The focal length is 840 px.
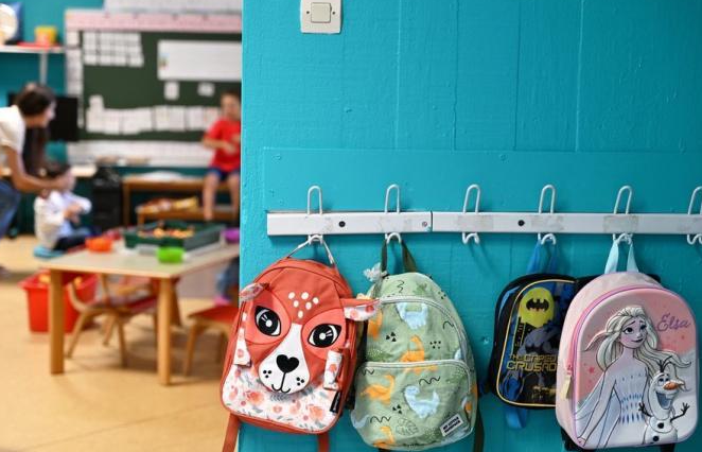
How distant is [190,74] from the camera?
25.0 ft

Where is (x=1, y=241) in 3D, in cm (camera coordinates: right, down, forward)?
(-307, 14, 735)

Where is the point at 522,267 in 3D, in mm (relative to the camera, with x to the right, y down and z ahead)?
(409, 100, 1993)

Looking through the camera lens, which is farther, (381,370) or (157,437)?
(157,437)

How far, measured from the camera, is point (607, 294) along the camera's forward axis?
1.81 meters

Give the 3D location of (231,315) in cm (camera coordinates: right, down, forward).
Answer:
(-54, 41, 378)

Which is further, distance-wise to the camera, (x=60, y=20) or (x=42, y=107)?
(x=60, y=20)

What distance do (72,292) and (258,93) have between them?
2.57 meters

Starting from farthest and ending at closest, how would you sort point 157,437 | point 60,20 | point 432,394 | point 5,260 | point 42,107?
point 60,20, point 5,260, point 42,107, point 157,437, point 432,394

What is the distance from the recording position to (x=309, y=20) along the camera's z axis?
1.89 metres

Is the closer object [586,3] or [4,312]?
[586,3]

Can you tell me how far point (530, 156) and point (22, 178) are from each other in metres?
2.71

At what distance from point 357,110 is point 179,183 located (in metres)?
5.56

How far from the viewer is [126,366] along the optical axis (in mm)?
3943

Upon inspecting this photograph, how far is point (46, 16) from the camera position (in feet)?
25.4

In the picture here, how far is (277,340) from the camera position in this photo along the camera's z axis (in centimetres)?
183

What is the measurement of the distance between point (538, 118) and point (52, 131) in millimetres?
6316

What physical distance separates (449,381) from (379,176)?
0.49 metres

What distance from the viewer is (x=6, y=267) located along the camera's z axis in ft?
20.2

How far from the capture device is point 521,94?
6.40 feet

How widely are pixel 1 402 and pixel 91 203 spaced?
4153 mm

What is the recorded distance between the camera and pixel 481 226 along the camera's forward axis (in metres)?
1.95

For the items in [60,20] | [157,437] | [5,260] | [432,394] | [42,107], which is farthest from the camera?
[60,20]
